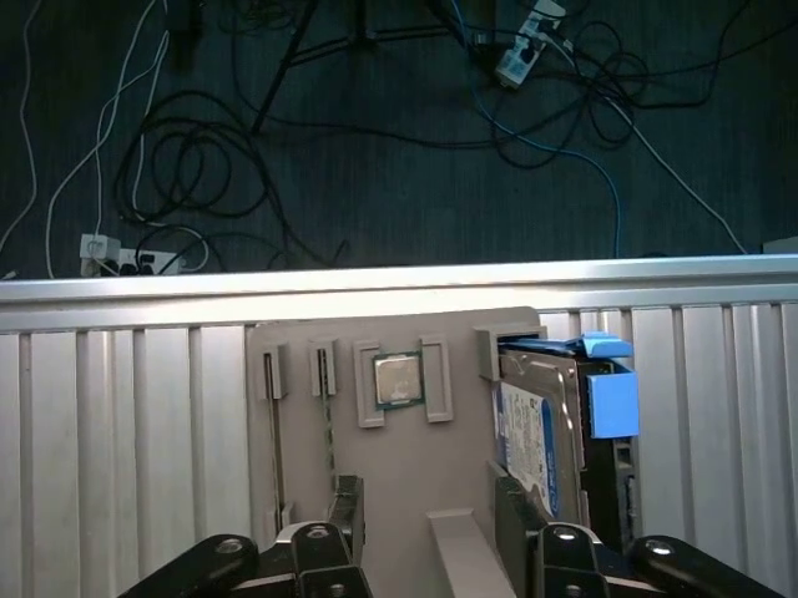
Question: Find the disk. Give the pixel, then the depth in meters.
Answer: x=539, y=430, 0.253 m

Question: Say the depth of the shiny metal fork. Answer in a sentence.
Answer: I can't answer that: there isn't a shiny metal fork in the photo.

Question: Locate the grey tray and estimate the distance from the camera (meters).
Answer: x=455, y=425, 0.348 m

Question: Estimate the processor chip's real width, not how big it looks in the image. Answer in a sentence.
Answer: To grasp the processor chip, the gripper must open about 0.033 m.

